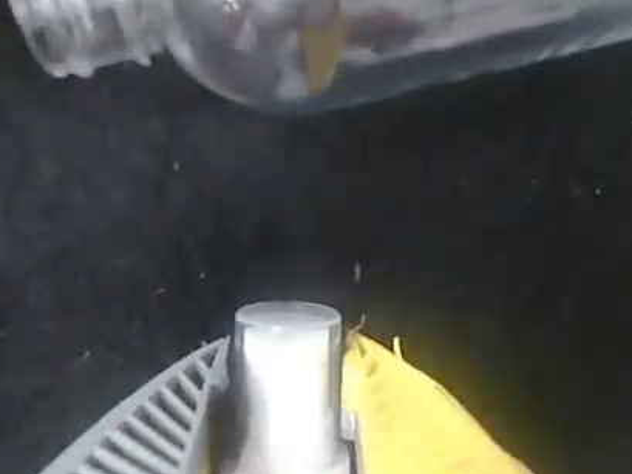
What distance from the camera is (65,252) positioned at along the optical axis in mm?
123

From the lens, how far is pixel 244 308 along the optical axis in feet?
0.414

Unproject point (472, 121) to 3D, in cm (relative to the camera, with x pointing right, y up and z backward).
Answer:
(2.8, 2.1, -12.7)

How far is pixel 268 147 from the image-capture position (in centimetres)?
12.5

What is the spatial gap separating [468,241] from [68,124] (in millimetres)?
73

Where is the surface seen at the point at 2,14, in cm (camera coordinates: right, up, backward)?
(-5.1, 3.6, -11.8)

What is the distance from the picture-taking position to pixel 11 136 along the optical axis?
120mm

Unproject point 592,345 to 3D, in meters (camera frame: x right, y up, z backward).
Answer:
(0.054, -0.021, -0.135)

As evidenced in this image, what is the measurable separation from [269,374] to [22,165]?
55 mm

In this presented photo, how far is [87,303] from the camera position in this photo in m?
0.125

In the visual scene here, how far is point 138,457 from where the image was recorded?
10.0 centimetres

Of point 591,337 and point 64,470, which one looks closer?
point 64,470

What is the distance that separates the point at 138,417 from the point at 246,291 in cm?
3.0

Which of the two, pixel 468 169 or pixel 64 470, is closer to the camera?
pixel 64 470

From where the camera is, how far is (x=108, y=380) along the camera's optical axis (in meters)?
0.127

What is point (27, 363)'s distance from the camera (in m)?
0.125

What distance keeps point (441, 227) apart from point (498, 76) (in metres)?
0.029

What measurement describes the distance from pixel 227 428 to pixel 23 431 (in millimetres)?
38

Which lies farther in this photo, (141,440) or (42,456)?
(42,456)

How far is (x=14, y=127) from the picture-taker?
4.73 inches

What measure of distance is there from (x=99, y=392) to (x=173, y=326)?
0.018m
